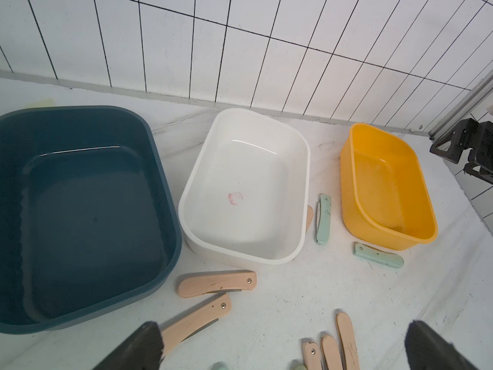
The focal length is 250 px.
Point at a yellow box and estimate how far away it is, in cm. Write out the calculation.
Pixel: (388, 215)
Edges: (362, 123), (398, 250)
Size in pixels = √((398 − 362)² + (250 − 123)²) = 132 px
Actual size ≈ 25.1 cm
Distance = focal length × actual size / size in pixels = 250 × 25.1 / 132 = 47.5 cm
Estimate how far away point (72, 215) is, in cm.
30.8
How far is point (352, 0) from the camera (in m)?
0.44
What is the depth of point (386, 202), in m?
0.52
